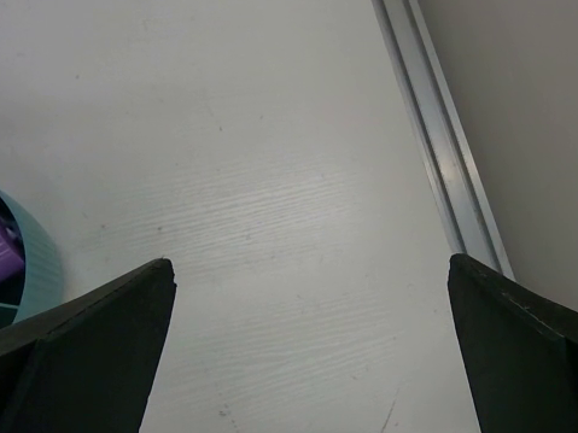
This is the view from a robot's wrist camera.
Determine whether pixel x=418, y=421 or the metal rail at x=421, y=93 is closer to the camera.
Measured from the camera, the closer of pixel x=418, y=421 and the metal rail at x=421, y=93 is pixel x=418, y=421.
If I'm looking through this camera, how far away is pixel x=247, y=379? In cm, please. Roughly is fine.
Relative to the camera, pixel x=247, y=379 sits at a depth of 37 cm.
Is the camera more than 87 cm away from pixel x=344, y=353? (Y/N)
N
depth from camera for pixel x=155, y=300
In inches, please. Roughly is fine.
Pixel x=155, y=300 is at a depth of 5 in.
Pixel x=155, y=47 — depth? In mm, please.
From the viewpoint of this photo, pixel x=155, y=47 is 421 mm away.
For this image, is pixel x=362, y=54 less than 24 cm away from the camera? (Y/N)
N
